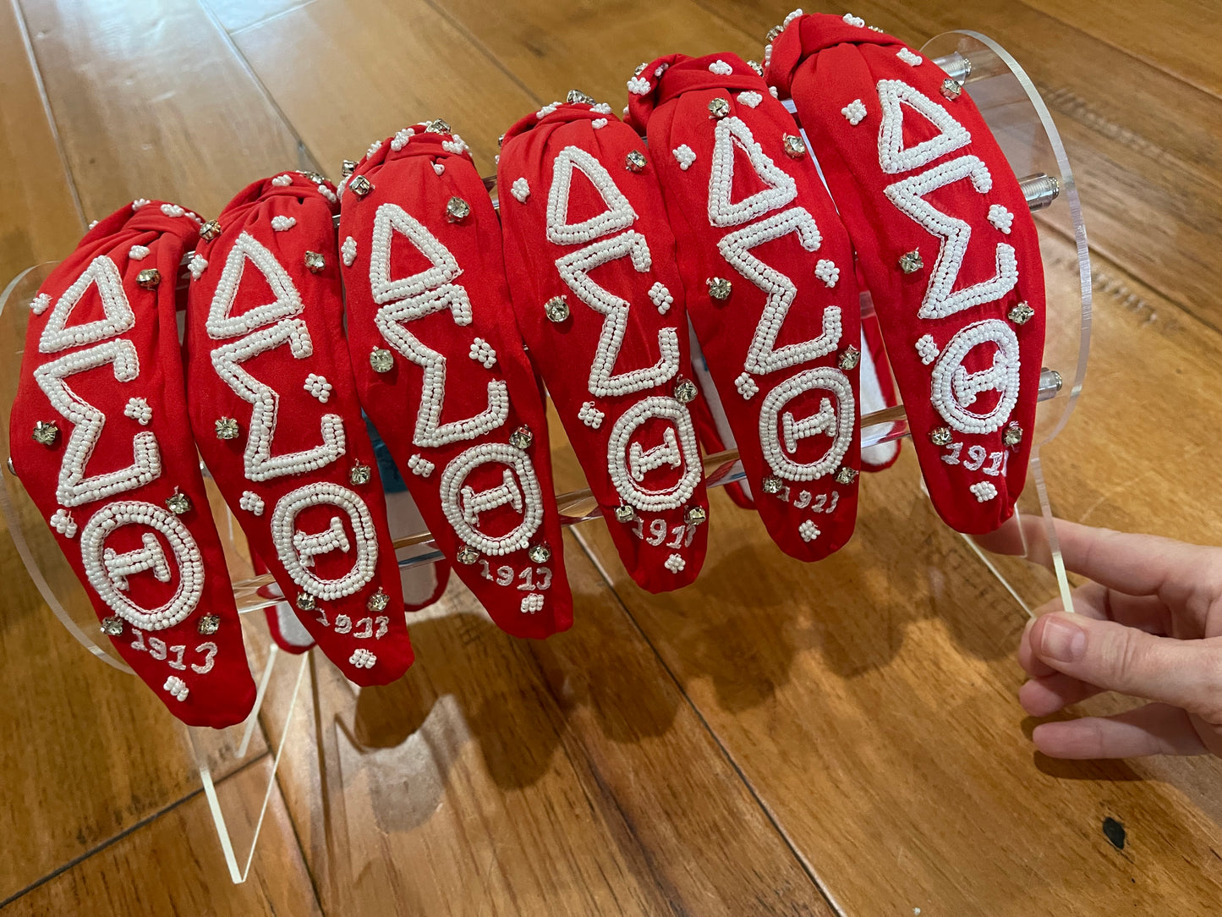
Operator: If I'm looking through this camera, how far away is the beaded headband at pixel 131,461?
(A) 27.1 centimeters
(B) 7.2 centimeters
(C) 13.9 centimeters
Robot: A
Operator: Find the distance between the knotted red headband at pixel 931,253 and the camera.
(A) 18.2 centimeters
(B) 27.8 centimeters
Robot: B
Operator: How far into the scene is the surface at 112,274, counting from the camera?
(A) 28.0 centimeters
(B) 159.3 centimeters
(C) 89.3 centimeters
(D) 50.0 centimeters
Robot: A
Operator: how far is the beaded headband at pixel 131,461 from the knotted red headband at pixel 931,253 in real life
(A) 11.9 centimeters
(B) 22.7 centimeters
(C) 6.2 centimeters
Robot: B
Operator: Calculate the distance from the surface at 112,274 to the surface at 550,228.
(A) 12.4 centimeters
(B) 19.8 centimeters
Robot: A
